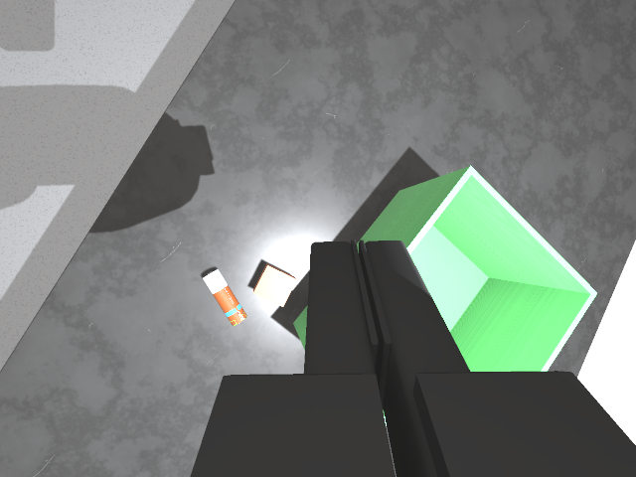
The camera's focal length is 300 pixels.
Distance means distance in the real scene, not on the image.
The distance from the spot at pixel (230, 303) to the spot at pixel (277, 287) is 6 cm.
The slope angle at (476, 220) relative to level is 90°.
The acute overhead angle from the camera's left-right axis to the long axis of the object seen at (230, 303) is 59°.
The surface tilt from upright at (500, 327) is 0°.
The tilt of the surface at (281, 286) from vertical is 90°.
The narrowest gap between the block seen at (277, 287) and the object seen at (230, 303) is 2 cm.
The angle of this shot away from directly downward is 11°.
